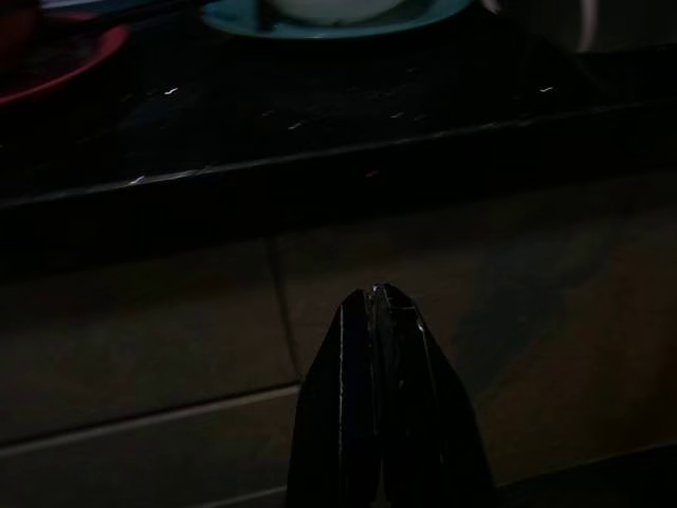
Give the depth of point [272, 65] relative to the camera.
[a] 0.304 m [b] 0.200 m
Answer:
a
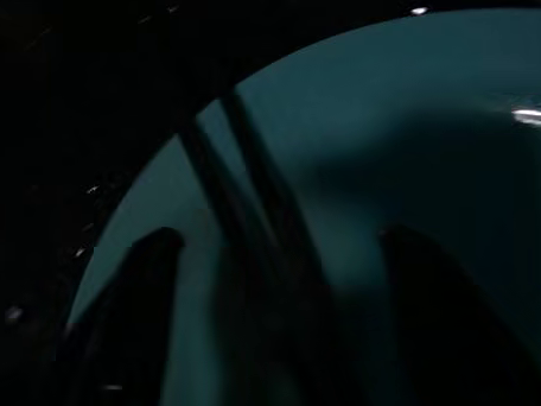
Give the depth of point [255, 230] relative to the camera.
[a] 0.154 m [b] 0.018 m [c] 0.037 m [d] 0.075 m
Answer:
a
